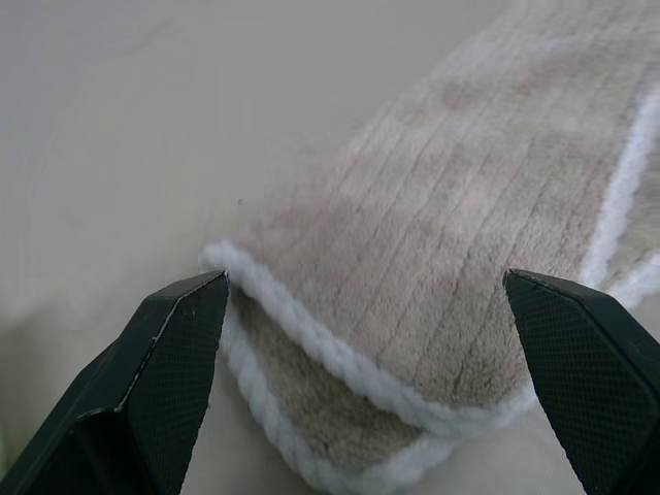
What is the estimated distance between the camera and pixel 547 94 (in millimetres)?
161

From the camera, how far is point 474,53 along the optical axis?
7.76 inches

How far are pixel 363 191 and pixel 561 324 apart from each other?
0.273 feet

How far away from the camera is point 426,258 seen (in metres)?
0.124

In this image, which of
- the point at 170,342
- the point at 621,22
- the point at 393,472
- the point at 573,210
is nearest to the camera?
the point at 170,342

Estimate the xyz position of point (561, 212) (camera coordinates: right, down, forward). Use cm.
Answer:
(7.3, -1.1, 12.7)

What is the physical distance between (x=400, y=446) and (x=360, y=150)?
11.3cm

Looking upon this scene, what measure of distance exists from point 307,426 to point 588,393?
0.215ft

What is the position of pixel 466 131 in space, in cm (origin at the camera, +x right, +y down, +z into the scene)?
(5.3, -4.6, 15.6)

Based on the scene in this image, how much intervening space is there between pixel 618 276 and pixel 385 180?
78mm

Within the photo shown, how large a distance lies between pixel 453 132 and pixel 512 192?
0.037 metres

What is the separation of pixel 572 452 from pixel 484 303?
4.5 centimetres

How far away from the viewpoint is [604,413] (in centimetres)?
6.5

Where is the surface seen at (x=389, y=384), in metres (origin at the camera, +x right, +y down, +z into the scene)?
(0.015, 0.034, 0.102)

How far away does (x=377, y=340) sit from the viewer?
0.110 m

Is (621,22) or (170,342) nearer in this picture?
(170,342)

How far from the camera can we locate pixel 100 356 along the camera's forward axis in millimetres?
65

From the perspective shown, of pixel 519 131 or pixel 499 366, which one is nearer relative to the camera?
pixel 499 366

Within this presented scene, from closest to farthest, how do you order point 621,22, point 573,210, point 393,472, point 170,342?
point 170,342, point 393,472, point 573,210, point 621,22

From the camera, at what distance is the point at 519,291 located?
0.097m

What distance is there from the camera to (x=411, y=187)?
142mm

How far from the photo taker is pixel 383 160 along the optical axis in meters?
0.156

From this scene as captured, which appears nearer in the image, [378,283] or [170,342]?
[170,342]
